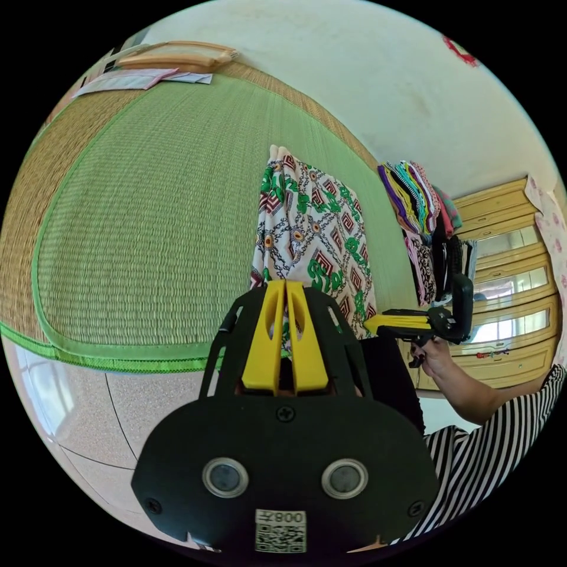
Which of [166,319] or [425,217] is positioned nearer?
[166,319]

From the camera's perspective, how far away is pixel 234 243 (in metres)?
0.230

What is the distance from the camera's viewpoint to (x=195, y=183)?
20.6 centimetres

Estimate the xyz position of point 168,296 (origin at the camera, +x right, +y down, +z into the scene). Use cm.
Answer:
(-13.7, 1.0, 16.7)

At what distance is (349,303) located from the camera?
0.327 meters

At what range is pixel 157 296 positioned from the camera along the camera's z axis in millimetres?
160

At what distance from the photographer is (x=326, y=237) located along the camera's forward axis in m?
0.329

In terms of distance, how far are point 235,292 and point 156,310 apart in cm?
10.4

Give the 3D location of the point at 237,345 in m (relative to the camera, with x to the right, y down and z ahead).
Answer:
(-0.023, 0.028, 0.076)

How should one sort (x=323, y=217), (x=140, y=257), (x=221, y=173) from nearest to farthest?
(x=140, y=257)
(x=221, y=173)
(x=323, y=217)

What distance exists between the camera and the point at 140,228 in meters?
0.154

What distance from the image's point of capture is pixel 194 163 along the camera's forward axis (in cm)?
20.7

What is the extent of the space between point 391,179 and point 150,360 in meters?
1.314

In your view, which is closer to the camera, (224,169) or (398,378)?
(224,169)

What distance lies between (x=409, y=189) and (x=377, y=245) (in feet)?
2.148

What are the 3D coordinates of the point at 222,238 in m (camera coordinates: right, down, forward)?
(-0.089, -0.070, 0.221)

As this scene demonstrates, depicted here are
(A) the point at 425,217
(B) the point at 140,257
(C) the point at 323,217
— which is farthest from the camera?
(A) the point at 425,217

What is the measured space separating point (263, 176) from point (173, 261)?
0.238 meters

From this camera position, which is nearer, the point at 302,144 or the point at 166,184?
the point at 166,184

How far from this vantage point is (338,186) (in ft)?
1.344

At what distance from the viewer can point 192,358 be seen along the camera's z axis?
0.170 m

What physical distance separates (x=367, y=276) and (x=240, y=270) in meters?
0.339

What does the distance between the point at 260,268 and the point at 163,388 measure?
0.833 metres
